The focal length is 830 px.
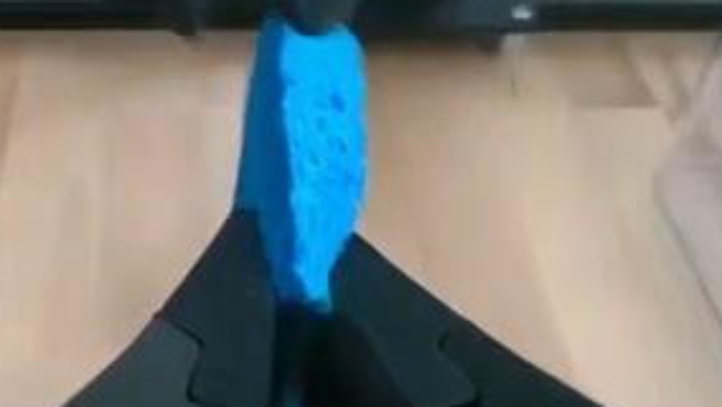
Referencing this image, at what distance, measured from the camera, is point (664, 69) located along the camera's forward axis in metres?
0.472

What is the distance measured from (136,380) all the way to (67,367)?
26.7 cm

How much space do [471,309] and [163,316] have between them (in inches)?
11.55

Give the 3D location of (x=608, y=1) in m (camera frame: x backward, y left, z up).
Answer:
(-0.476, -0.132, 0.112)

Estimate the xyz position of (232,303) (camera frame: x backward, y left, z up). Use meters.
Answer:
(-0.078, 0.012, -0.009)

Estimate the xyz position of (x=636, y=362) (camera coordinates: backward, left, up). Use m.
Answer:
(-0.358, -0.105, -0.061)

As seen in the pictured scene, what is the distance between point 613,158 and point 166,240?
21.9 centimetres

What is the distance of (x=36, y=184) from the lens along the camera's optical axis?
0.354 m

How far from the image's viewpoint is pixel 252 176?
107 mm

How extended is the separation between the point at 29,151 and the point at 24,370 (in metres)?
0.110

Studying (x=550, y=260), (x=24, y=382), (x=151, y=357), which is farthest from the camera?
(x=550, y=260)

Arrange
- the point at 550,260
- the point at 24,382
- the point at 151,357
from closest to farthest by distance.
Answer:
the point at 151,357 < the point at 24,382 < the point at 550,260

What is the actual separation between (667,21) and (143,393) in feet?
1.566

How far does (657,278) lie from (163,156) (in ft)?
0.726

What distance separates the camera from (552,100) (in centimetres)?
44.4

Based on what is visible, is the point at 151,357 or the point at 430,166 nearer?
the point at 151,357

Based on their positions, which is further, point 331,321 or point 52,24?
point 52,24

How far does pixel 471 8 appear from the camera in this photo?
17.31 inches

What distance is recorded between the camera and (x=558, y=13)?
47.2 centimetres

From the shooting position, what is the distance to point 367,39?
448 mm

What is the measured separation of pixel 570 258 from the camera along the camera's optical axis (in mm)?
384

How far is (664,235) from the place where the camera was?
40.2 cm

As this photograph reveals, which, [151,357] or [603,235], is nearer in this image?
[151,357]
